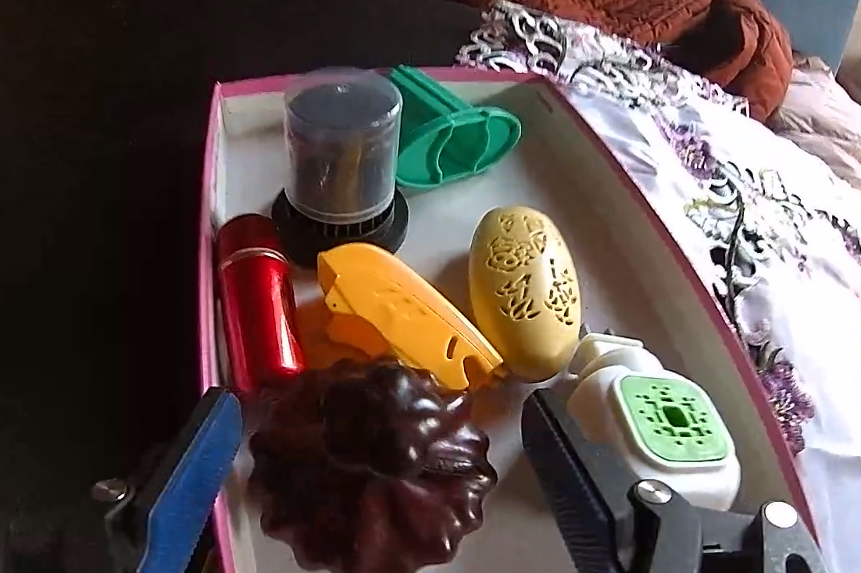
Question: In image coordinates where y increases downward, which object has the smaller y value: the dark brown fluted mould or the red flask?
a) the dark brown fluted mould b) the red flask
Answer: b) the red flask

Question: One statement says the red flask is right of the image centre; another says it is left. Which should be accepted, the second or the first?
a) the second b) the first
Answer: a) the second

